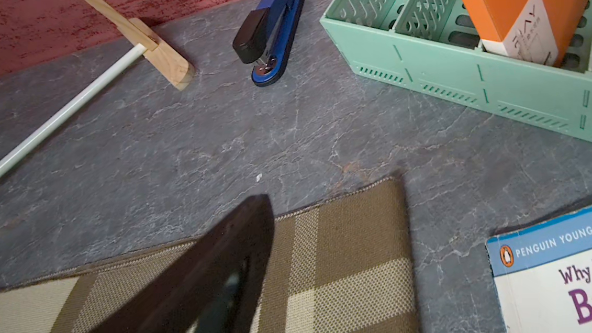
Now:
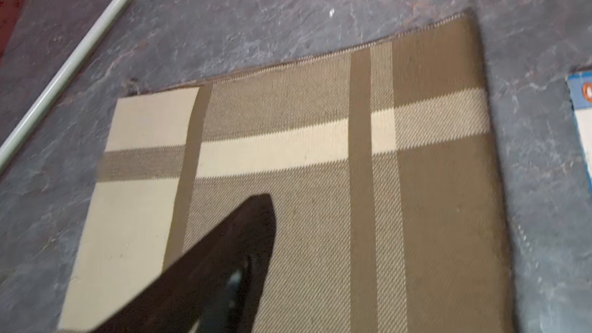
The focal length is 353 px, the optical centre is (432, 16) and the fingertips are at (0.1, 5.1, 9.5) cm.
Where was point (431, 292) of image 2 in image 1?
out of view
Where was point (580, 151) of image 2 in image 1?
[502, 325]
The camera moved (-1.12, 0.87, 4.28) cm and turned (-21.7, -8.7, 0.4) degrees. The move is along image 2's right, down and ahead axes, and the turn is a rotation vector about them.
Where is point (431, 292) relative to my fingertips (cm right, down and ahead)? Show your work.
Match in image 1: out of view, so can't triangulate
Depth by eye ~ 23.9 cm
Right of the camera ~ 0.0 cm
Down from the camera ~ 17.4 cm
From the fingertips = (right, down, depth) - fingertips = (0.0, 17.4, 23.9) - (0.1, 5.1, 9.5) = (-0.1, 12.3, 14.4) cm
Between the fingers? no
